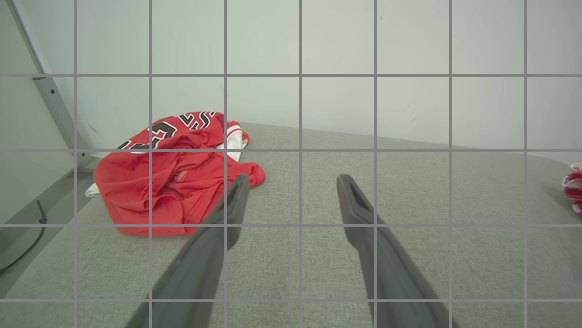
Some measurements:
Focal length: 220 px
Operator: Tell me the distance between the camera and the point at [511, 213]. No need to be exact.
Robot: 33 centimetres
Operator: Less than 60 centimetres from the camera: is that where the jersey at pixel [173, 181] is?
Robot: yes
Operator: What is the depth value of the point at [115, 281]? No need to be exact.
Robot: 22 centimetres
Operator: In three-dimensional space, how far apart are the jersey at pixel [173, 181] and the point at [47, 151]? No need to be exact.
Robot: 68 centimetres
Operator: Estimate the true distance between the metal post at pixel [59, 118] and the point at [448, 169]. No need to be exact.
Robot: 103 centimetres
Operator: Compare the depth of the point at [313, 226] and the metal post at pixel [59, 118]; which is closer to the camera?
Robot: the point at [313, 226]
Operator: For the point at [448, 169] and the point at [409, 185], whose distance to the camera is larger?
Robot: the point at [448, 169]
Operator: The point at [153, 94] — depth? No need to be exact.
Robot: 65 centimetres
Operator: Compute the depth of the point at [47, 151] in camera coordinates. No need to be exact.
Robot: 66 centimetres
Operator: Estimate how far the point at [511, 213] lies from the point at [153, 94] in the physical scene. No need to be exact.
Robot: 85 centimetres
